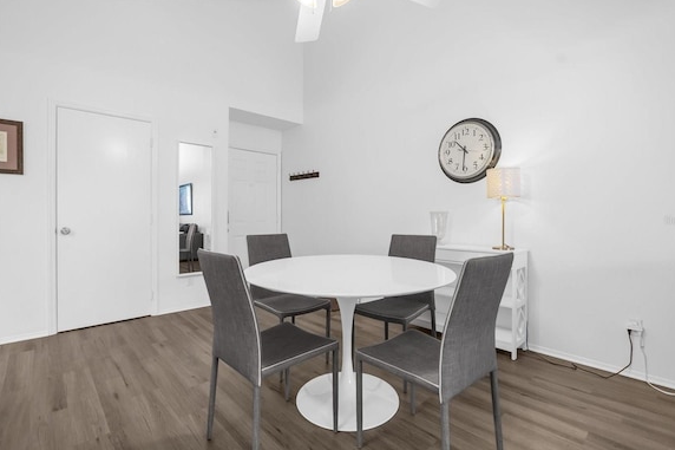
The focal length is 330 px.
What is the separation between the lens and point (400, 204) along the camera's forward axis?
344 cm

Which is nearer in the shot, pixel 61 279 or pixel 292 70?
pixel 61 279

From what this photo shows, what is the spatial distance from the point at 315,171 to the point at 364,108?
1.07m

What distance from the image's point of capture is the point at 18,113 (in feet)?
8.73

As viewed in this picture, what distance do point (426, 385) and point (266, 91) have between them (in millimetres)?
3951

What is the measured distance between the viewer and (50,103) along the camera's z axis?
9.13 ft

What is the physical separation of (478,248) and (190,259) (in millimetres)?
2971

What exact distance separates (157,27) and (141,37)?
0.70ft

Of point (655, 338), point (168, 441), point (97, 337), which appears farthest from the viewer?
point (97, 337)

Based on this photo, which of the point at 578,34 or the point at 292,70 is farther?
the point at 292,70

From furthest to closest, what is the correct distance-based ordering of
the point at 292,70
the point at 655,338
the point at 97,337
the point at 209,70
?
1. the point at 292,70
2. the point at 209,70
3. the point at 97,337
4. the point at 655,338

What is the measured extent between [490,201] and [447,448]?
2.12 metres

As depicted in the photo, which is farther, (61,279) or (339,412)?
(61,279)

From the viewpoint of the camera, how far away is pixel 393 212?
11.5 ft

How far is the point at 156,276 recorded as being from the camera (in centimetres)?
340

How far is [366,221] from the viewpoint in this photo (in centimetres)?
379

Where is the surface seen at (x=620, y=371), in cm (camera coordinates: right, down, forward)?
(186, 96, 221)

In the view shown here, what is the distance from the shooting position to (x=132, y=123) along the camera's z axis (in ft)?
10.5

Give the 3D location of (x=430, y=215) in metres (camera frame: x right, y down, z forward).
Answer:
(0.87, -0.09, 3.10)

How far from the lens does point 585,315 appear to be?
7.80 ft

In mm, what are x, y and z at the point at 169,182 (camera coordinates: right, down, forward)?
(-1787, -454, 3448)

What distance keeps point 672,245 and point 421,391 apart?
1775 mm

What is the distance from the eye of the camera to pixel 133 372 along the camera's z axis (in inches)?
85.4
